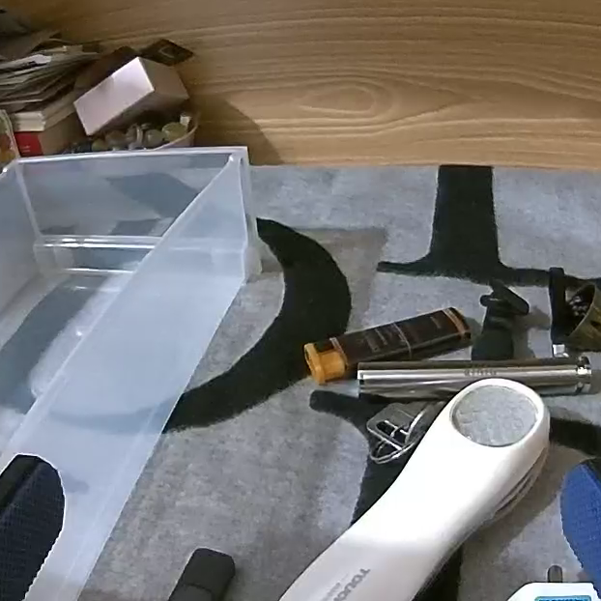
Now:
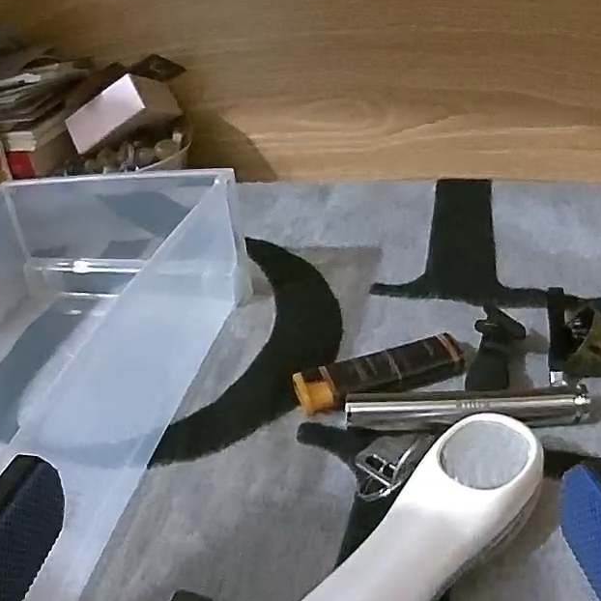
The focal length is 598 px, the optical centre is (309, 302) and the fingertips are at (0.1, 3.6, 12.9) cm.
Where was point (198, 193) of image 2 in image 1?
[207, 175]
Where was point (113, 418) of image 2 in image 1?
[126, 389]
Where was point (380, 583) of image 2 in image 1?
[392, 543]
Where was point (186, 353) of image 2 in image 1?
[197, 326]
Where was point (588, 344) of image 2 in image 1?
[589, 319]
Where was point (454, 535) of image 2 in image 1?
[464, 496]
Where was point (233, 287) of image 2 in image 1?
[243, 264]
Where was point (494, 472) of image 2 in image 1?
[504, 432]
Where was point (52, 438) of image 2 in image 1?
[67, 409]
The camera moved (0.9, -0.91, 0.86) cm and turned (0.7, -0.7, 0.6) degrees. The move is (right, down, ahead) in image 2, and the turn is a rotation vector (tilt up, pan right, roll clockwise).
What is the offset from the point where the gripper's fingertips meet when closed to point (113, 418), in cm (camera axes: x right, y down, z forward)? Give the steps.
Same point in image 1: (126, 389)
Lens distortion: too large to triangulate
Estimated depth: about 20.8 cm
Right of the camera: about -7.2 cm
Down from the camera: about 4.3 cm
From the fingertips = (right, down, depth) - fingertips = (-7.2, 4.3, 20.8) - (0.1, 3.6, 12.9) = (-7.3, 0.7, 7.9) cm
Between the fingers? no
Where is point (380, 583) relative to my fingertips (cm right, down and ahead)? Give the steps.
Same point in image 1: (392, 543)
Lens distortion: too large to triangulate
Estimated depth: about 16.0 cm
Right of the camera: about 2.1 cm
Down from the camera: about 8.2 cm
From the fingertips = (right, down, depth) - fingertips = (2.1, 8.2, 16.0) - (0.1, 3.6, 12.9) = (2.0, 4.6, 3.1) cm
Between the fingers? no
